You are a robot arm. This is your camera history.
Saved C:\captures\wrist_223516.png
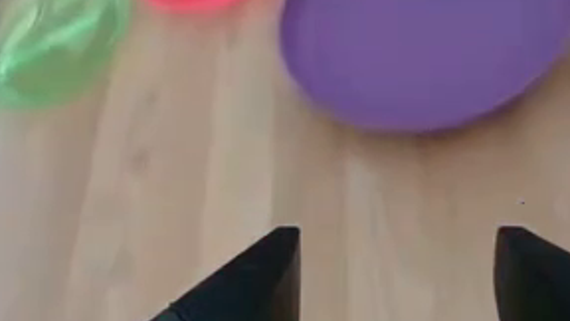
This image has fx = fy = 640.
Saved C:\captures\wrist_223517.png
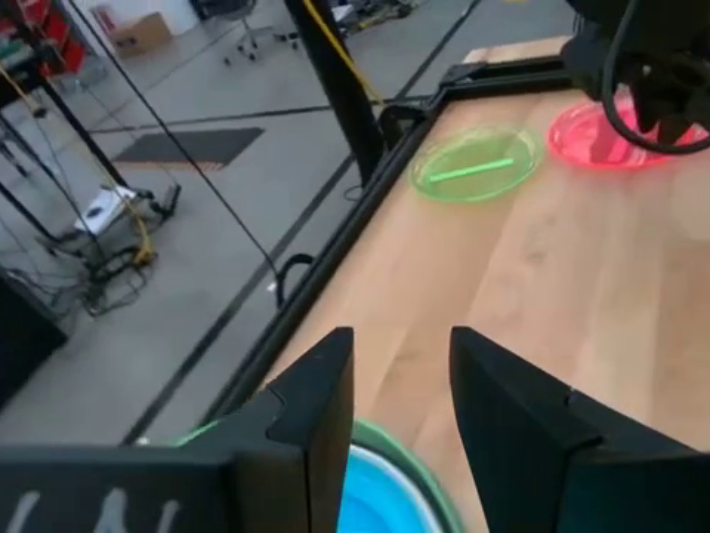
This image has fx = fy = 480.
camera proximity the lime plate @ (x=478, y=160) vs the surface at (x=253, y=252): lime plate @ (x=478, y=160)
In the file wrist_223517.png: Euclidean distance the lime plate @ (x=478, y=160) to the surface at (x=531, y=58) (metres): 0.242
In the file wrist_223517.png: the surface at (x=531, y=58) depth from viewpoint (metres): 0.708
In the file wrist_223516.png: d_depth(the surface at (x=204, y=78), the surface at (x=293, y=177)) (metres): 0.072
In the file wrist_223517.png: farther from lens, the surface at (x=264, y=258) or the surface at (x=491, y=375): surface at (x=264, y=258)
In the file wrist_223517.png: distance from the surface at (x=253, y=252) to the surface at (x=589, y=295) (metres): 2.023
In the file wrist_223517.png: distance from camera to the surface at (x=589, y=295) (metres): 0.392
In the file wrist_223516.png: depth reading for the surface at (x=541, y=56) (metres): 0.365
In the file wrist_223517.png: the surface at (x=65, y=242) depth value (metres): 2.742
